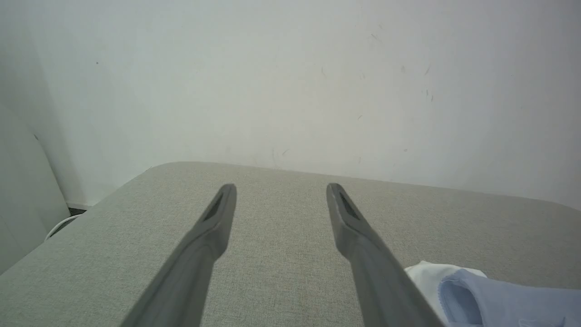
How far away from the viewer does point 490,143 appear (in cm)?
63.0

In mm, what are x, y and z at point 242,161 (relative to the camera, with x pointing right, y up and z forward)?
(-147, -14, 708)

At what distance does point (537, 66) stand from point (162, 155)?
1089 millimetres

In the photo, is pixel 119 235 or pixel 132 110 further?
pixel 132 110

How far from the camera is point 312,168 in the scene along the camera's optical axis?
0.70m

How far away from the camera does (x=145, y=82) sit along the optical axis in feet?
2.03

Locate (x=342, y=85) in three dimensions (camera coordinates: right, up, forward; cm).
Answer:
(14.1, 19.0, 59.0)

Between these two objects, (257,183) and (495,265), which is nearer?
(495,265)

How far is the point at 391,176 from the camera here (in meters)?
0.69

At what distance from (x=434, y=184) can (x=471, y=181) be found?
0.12 m

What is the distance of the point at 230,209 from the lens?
0.290ft

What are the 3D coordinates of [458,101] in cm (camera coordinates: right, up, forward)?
(45.5, 15.0, 58.9)

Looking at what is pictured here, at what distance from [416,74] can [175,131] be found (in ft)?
2.27

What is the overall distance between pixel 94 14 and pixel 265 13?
0.44 meters

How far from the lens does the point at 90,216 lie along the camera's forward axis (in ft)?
1.17

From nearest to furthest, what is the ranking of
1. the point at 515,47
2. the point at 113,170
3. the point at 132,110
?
the point at 515,47
the point at 132,110
the point at 113,170

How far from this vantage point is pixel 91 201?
0.84 m

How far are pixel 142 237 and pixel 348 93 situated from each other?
542 millimetres

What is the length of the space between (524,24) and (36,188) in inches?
58.77

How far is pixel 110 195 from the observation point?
0.42 m

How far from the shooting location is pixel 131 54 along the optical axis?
588 millimetres

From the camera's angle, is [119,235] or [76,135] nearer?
[119,235]

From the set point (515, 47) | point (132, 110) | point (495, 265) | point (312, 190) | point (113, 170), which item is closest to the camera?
point (495, 265)
